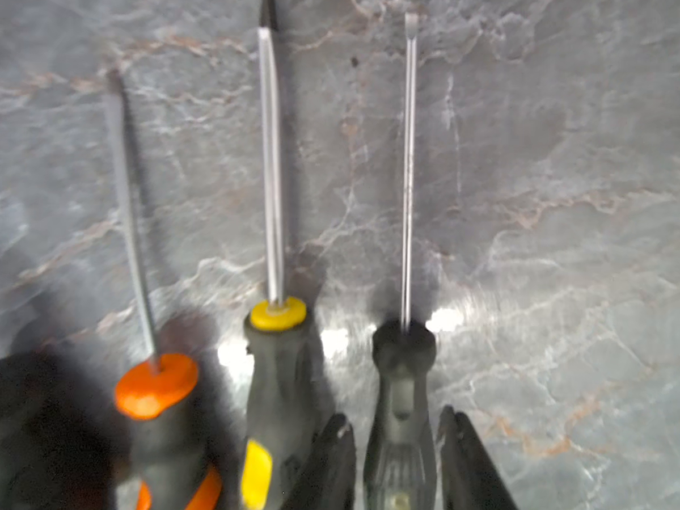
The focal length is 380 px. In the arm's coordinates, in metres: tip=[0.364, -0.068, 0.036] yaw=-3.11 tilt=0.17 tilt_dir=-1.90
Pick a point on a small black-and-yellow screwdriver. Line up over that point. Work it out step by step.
Small black-and-yellow screwdriver: pixel (398, 456)
Where the gripper would land: (393, 409)
Offset right in the picture ≈ 0.002 m
Offset up in the picture ≈ -0.014 m
Picture right, in the arm's axes = (cos(yaw), sin(yaw)) = (cos(-3.11), sin(-3.11)) = (-1.000, -0.032)
Picture up, in the arm's axes = (-sin(yaw), cos(yaw)) = (0.032, -1.000)
Move = offset right · picture right + offset up · picture up = 0.002 · (-1.000, -0.032) + (-0.014) · (0.032, -1.000) = (-0.002, 0.014) m
New position = tip + move = (0.364, -0.068) + (-0.002, 0.014) = (0.362, -0.054) m
Length of the move = √((-0.002)² + 0.014²) = 0.014 m
Already lined up (within 0.02 m)? 0.014 < 0.02, so yes
